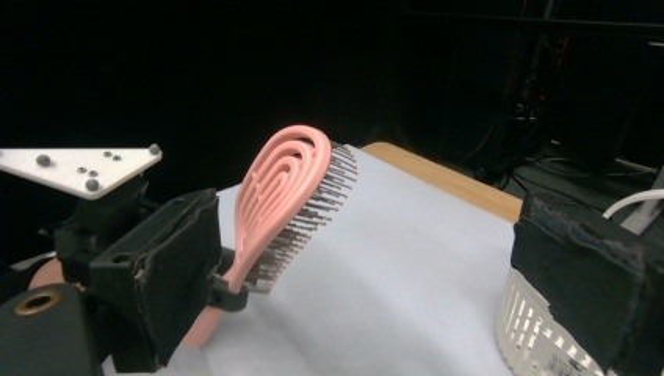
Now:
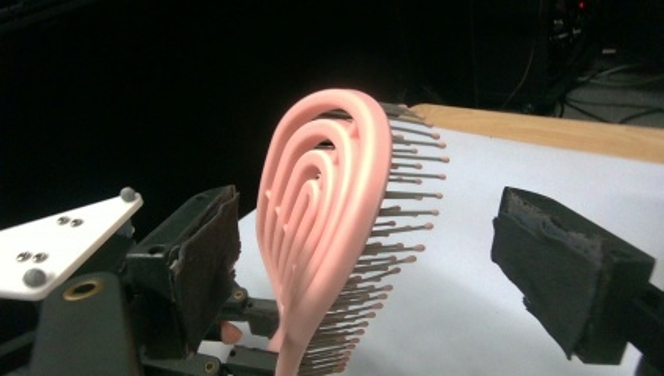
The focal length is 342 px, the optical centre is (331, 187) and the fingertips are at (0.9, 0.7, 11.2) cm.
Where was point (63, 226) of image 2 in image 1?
[107, 158]
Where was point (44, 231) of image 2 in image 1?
[94, 158]
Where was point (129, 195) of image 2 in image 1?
[155, 150]
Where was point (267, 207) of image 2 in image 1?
[250, 183]
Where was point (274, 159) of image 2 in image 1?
[264, 155]
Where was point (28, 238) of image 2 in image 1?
[84, 159]
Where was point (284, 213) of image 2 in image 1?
[261, 188]
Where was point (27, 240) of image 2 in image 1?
[83, 160]
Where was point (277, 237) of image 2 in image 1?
[252, 202]
